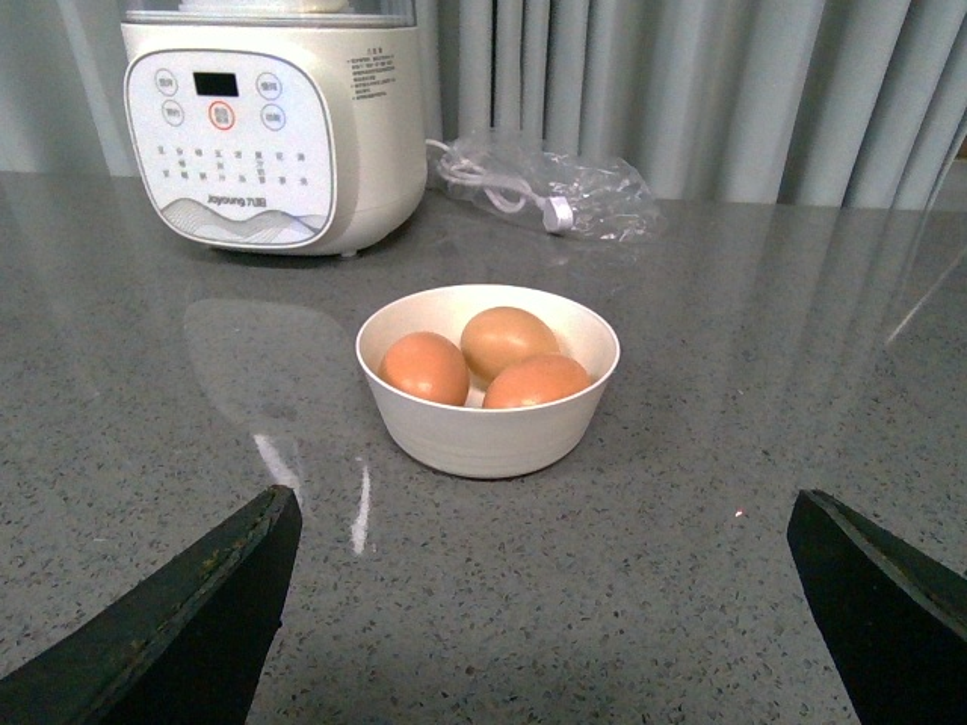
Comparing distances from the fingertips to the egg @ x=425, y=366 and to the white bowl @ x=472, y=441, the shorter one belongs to the white bowl.
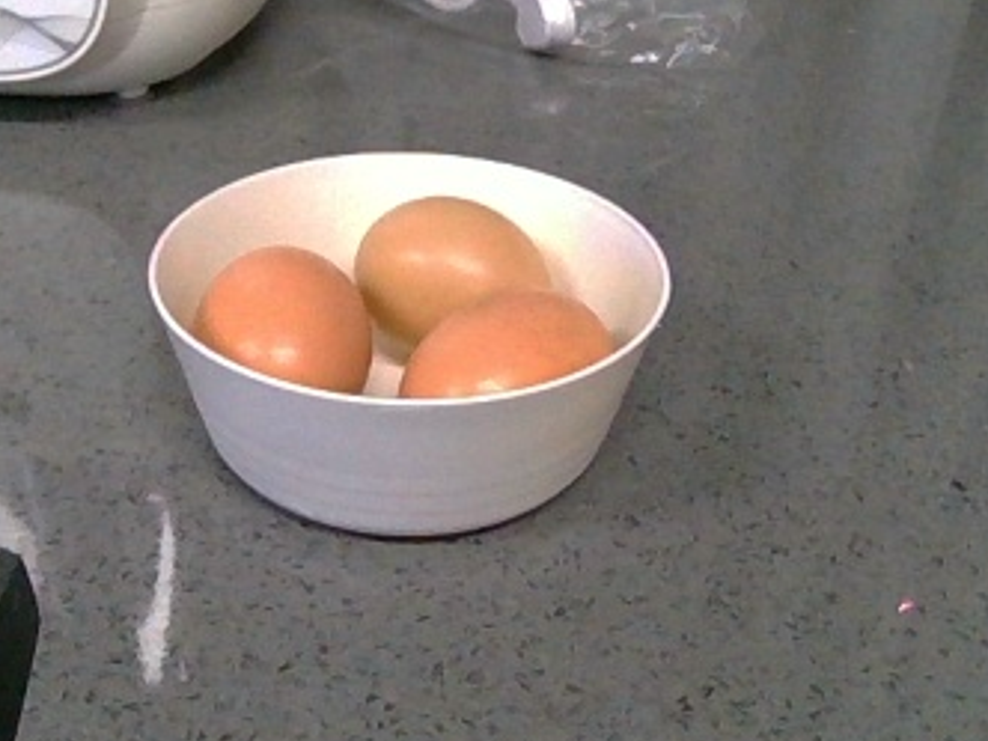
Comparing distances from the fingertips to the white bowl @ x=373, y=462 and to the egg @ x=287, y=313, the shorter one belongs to the white bowl.
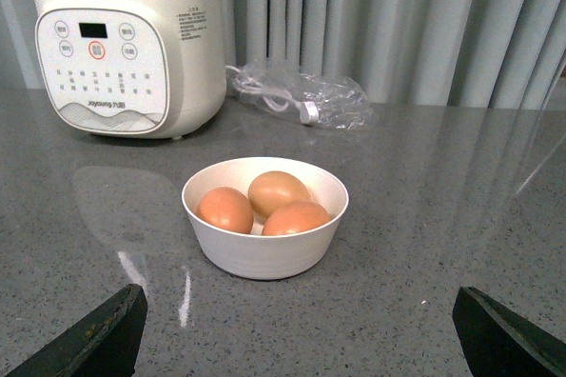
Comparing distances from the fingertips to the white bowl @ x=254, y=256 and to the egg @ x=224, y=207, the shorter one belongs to the white bowl.
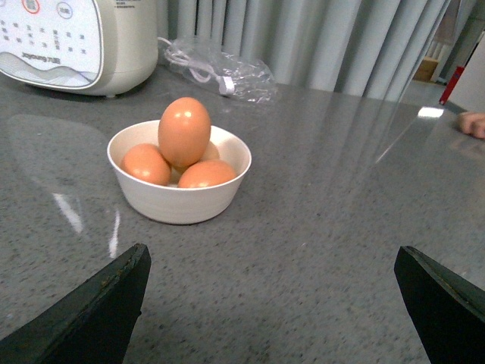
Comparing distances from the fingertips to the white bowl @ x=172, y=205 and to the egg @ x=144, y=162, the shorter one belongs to the white bowl.
